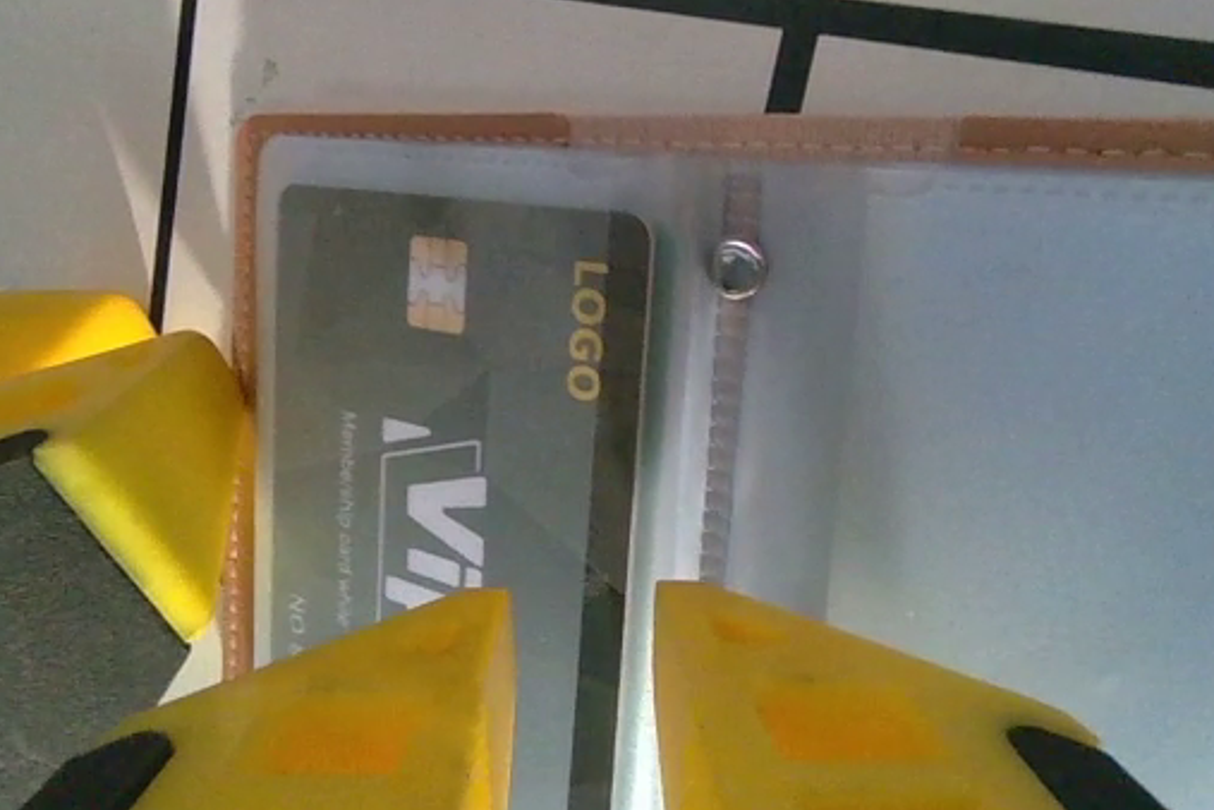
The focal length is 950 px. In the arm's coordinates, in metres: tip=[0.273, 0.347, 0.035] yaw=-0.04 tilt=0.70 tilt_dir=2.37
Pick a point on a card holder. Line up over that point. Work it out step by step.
Card holder: pixel (982, 413)
Where the gripper would land: (649, 590)
Offset right in the image ≈ 0.033 m
Offset up in the image ≈ 0.021 m
Image right, in the arm's axes = (cos(yaw), sin(yaw)) = (cos(-0.04), sin(-0.04)) = (0.999, -0.040)
Image up, in the arm's axes = (-sin(yaw), cos(yaw)) = (0.040, 0.999)
Move = offset right * image right + offset up * image up = 0.033 * (0.999, -0.040) + 0.021 * (0.040, 0.999) = (0.034, 0.020) m
Goal = tip + move = (0.273, 0.347) + (0.034, 0.020) = (0.307, 0.367) m
Distance to move = sqrt(0.034^2 + 0.020^2) = 0.039 m
Lined up before the move (within 0.02 m)? 0.039 >= 0.02, so no
